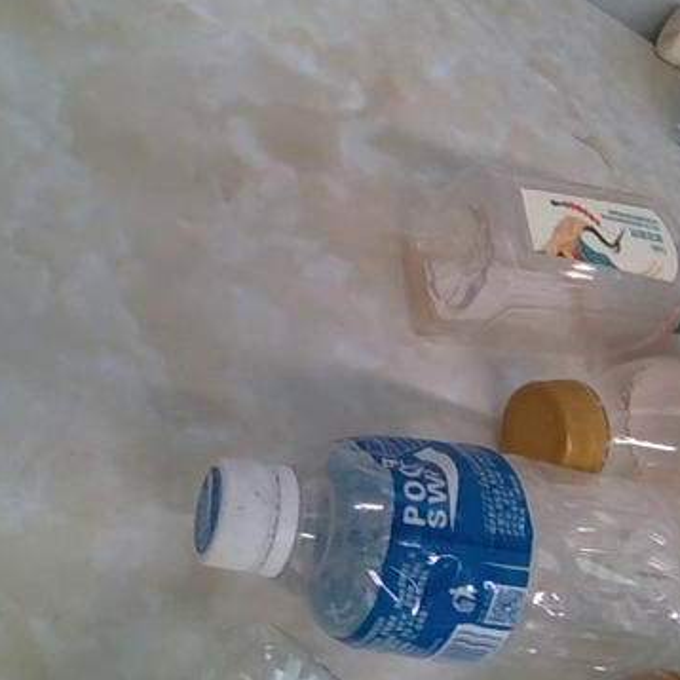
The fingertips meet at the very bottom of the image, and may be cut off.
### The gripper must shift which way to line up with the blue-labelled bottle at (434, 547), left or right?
Looks like right.

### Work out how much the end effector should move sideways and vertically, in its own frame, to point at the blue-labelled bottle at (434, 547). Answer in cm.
It's 3.0cm to the right and 5.4cm down in the gripper's frame.

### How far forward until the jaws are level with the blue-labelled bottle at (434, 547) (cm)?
About 9.0cm, forward only.

